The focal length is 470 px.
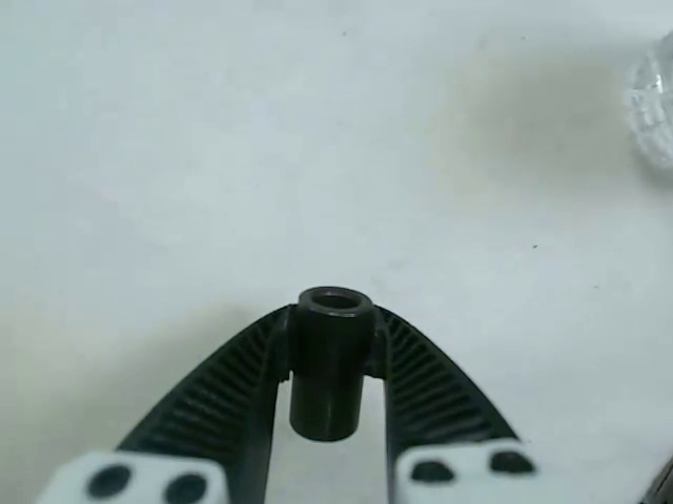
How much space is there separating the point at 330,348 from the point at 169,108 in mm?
144

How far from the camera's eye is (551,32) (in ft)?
0.885

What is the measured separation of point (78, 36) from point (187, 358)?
0.143 m

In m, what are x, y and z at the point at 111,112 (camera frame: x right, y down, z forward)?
(-0.100, -0.060, 0.203)

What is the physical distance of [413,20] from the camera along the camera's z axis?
253 mm

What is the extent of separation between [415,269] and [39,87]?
0.587 feet

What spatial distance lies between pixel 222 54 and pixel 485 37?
14.2 centimetres

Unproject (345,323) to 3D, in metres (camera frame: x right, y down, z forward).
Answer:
(0.000, 0.018, 0.120)

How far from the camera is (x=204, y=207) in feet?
0.675

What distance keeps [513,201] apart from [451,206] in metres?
0.035

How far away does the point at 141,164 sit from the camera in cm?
20.2

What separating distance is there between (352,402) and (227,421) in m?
0.048

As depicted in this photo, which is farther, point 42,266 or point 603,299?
point 603,299

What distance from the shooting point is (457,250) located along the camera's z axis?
0.234m

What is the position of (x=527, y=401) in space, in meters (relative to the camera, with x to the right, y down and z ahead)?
(0.087, 0.072, 0.230)

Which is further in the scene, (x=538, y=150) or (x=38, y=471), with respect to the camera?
(x=538, y=150)

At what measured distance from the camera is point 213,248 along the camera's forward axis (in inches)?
8.03

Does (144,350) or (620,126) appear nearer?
(144,350)

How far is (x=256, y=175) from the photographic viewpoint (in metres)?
0.214

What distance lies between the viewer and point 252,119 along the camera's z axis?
219 millimetres

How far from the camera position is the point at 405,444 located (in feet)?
0.271
